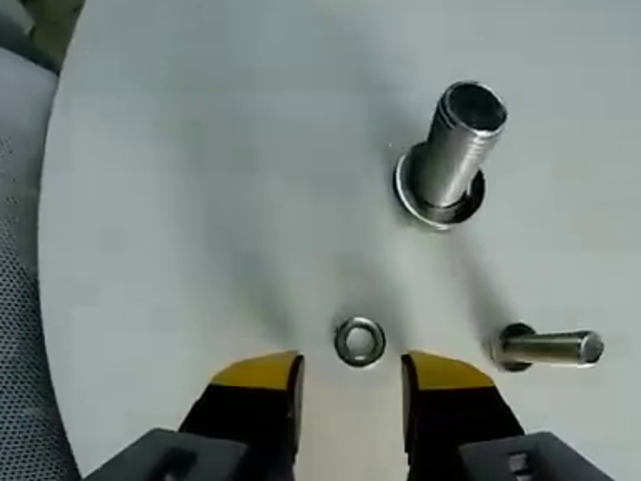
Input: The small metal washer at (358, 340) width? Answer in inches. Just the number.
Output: 0.8
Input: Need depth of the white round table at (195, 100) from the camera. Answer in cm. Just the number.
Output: 17.3
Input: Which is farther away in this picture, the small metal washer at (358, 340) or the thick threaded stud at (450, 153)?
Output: small metal washer
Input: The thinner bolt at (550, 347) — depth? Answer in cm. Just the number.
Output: 8.1
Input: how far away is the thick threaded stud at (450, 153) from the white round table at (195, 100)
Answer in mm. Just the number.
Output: 139
